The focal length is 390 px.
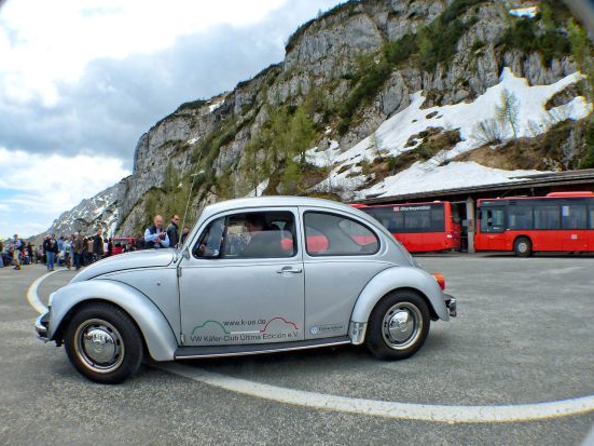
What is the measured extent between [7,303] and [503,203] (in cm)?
2188

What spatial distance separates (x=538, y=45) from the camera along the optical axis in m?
54.7

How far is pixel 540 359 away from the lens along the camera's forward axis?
13.4 ft

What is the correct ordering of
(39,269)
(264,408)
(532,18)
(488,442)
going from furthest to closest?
(532,18) → (39,269) → (264,408) → (488,442)

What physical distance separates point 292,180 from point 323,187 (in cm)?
475

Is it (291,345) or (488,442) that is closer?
(488,442)

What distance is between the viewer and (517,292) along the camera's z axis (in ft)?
27.9

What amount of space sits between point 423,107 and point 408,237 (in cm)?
4788

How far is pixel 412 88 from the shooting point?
70935 mm

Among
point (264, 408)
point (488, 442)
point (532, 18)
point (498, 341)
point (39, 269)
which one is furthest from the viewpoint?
point (532, 18)

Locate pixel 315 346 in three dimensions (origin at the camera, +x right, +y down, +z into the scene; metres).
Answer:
(0.18, 1.20, 3.82)

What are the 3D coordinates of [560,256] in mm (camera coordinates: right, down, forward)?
(13534, 1724, 20459)

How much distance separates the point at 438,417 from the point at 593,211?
20.9 meters

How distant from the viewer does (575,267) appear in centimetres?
1363

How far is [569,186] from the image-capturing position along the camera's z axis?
83.6 feet

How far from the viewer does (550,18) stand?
5403cm

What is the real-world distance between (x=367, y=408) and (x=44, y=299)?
8496 mm

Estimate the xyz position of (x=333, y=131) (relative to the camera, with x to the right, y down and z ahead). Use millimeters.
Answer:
(6843, -17202, 73744)

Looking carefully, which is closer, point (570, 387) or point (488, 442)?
point (488, 442)

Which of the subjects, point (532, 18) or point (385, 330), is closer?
point (385, 330)

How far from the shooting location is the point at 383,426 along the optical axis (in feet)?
8.93

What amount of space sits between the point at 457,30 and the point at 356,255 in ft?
251

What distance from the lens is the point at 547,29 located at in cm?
5490
